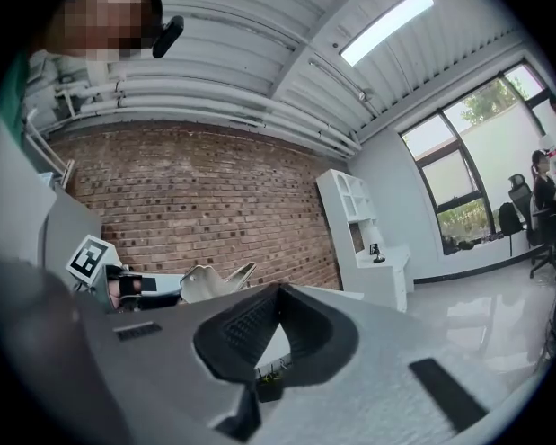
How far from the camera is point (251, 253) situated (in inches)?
43.12

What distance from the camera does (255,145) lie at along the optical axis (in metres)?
1.424

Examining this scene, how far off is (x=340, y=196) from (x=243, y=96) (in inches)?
56.27

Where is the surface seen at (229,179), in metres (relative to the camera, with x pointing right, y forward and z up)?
(-0.444, 1.162, 0.390)

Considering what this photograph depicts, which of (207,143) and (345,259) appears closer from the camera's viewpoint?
(207,143)

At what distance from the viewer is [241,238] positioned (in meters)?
1.083

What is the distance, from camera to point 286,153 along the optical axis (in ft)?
5.390

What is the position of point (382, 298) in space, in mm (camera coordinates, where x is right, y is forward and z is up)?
(1004, 1030, -747)

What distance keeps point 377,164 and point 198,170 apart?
106.19 inches

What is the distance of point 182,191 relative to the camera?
3.070 ft

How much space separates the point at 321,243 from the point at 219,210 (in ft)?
3.684

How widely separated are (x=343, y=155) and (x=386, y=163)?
2.627 ft

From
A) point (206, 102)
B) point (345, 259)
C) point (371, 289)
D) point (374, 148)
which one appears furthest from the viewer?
point (374, 148)

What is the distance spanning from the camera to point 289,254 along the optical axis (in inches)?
49.93

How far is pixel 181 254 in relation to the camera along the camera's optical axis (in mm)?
836

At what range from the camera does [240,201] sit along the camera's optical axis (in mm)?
1162

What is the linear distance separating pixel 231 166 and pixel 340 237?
1.371 metres

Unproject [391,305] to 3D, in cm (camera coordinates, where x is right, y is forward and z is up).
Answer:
(106.2, 94.7, -79.9)

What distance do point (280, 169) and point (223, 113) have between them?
87.8 cm

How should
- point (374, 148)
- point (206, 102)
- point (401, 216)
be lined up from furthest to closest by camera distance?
point (374, 148)
point (401, 216)
point (206, 102)

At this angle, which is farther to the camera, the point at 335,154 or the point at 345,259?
the point at 335,154

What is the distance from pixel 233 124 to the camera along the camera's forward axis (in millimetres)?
1337

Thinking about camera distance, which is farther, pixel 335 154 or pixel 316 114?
pixel 335 154
